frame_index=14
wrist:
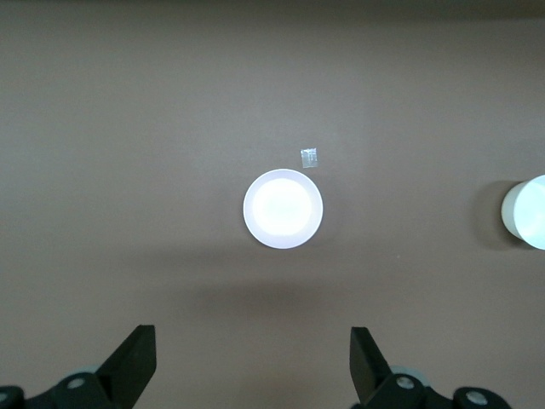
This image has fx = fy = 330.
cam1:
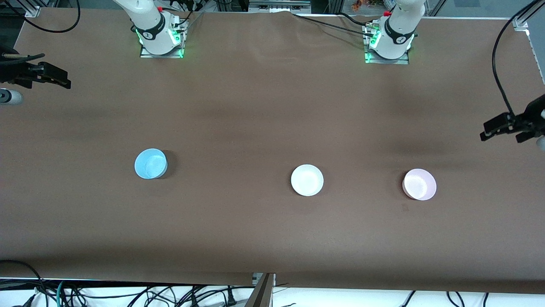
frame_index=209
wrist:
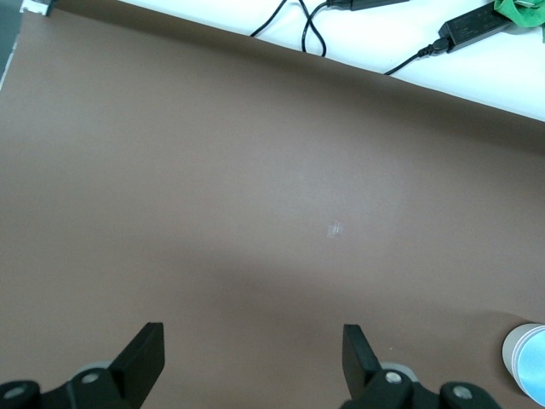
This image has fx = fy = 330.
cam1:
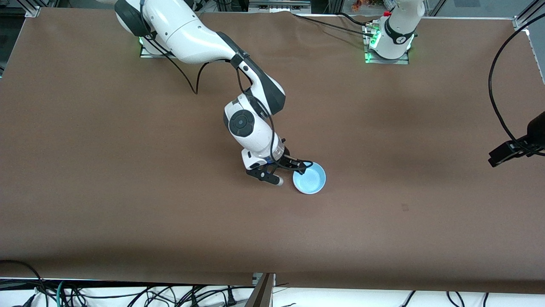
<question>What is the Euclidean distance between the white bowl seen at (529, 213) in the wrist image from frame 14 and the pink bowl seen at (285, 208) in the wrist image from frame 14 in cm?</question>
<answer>around 39.4 cm</answer>
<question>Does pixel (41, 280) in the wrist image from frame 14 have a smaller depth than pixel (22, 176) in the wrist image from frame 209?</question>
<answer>yes</answer>
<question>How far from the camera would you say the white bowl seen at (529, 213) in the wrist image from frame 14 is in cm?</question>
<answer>around 52.6 cm</answer>
